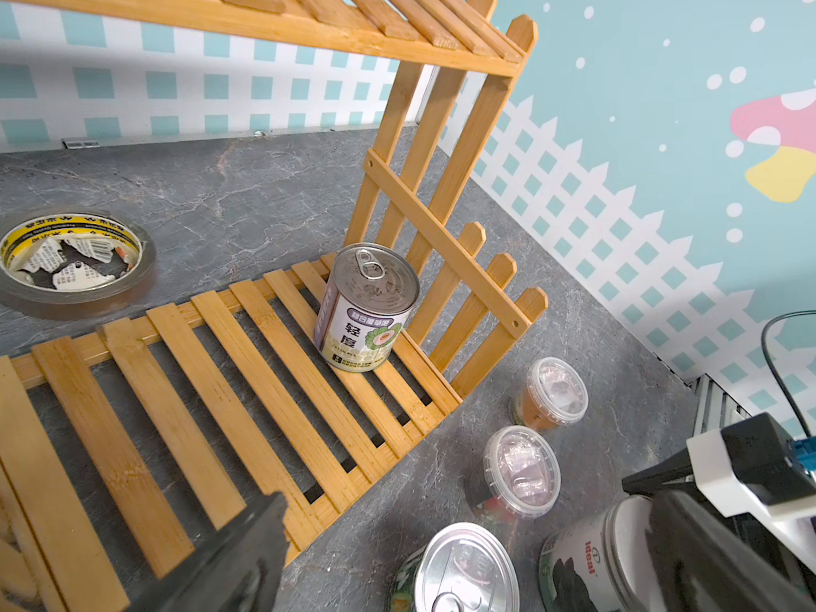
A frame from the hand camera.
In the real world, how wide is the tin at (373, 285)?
68 millimeters.
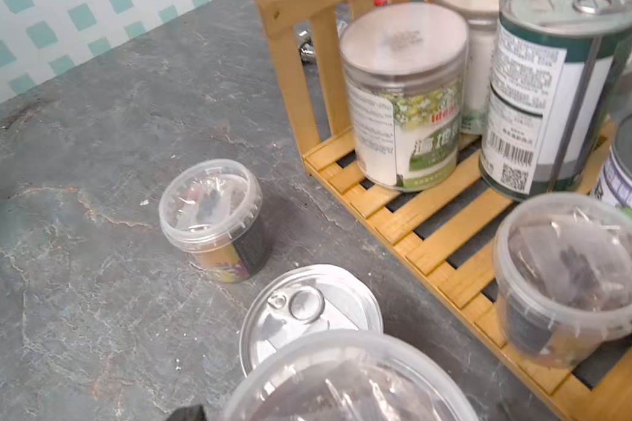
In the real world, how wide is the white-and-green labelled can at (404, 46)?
77 millimeters.
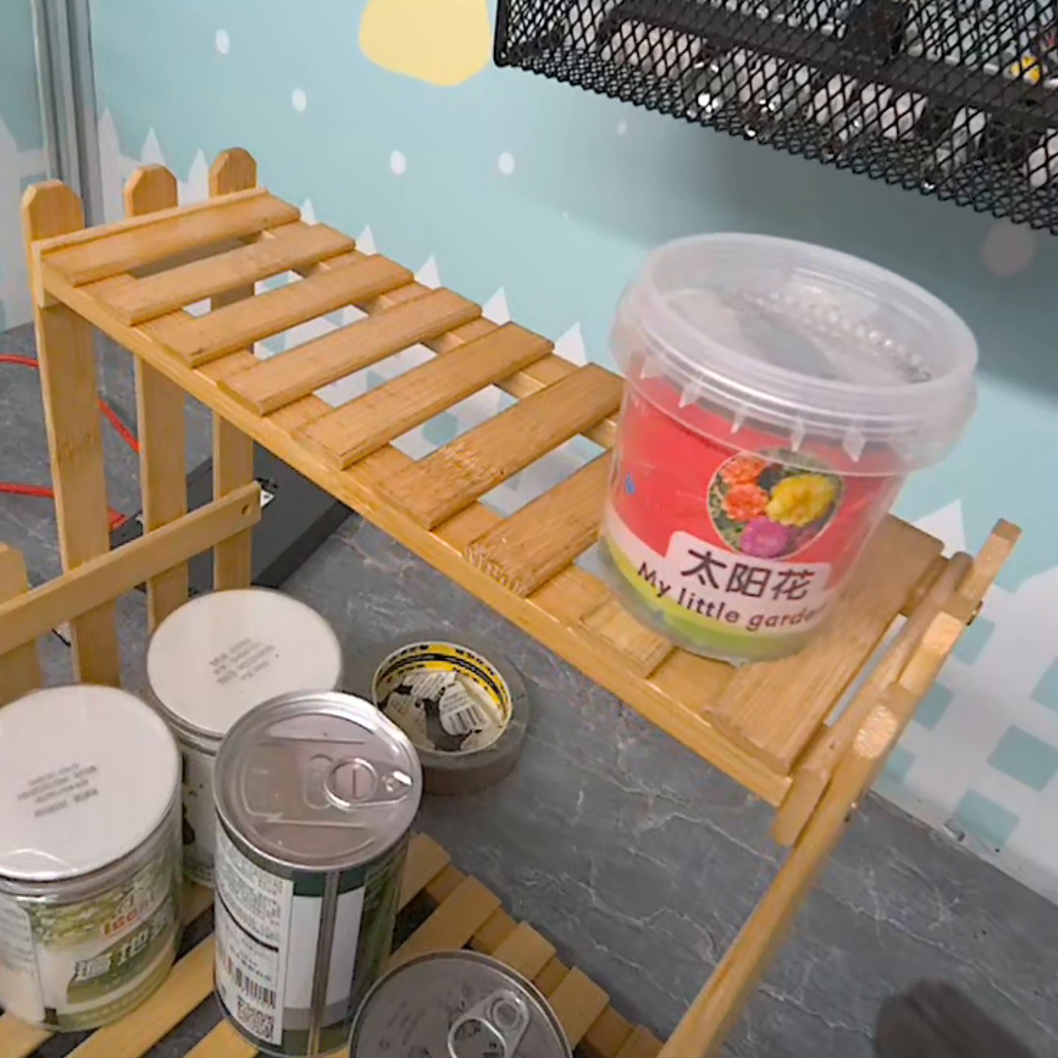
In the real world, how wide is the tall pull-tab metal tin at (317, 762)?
64 millimeters.
